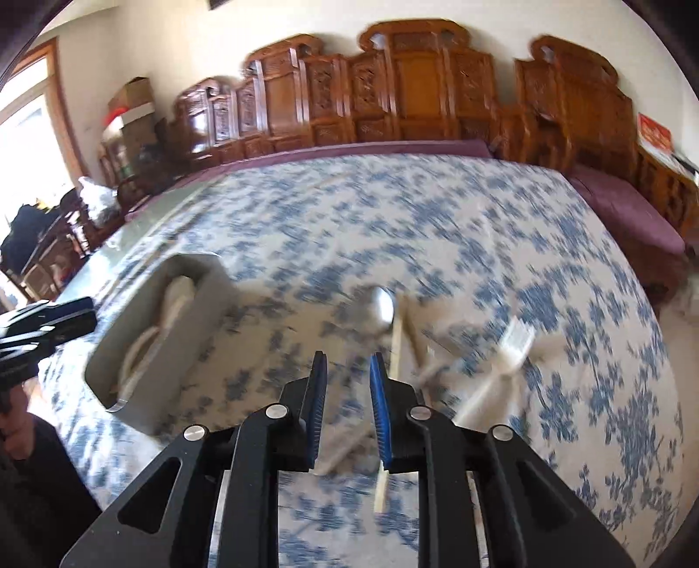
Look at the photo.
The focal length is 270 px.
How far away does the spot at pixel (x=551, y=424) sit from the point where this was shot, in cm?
approximately 14.1cm
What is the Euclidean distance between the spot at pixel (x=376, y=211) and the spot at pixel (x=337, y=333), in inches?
approximately 8.7in
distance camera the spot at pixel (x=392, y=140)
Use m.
approximately 1.090m
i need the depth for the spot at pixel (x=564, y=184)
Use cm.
approximately 40.5cm
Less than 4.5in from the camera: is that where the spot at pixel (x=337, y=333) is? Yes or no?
no
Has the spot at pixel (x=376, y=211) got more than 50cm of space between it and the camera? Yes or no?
no
